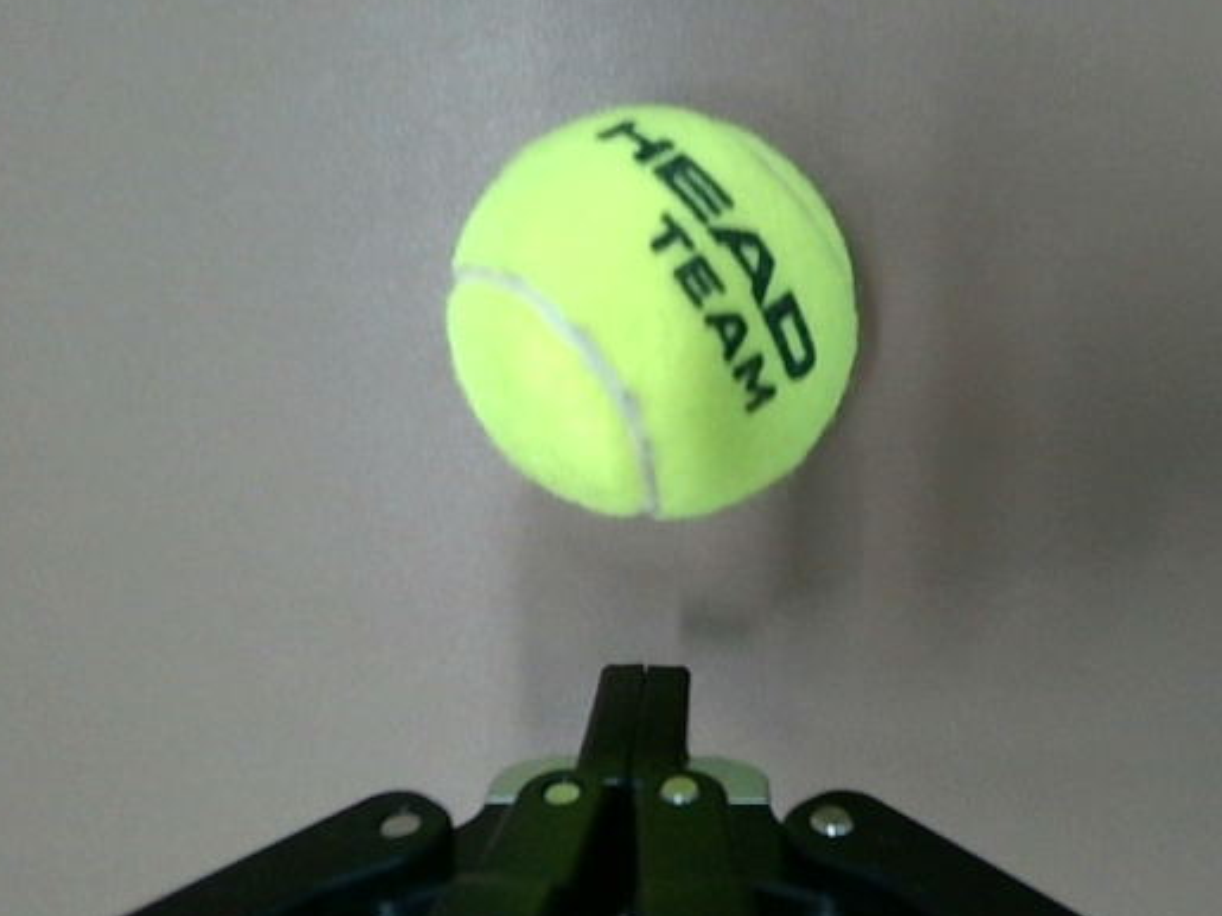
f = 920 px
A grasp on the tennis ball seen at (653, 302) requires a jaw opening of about 62 millimeters.
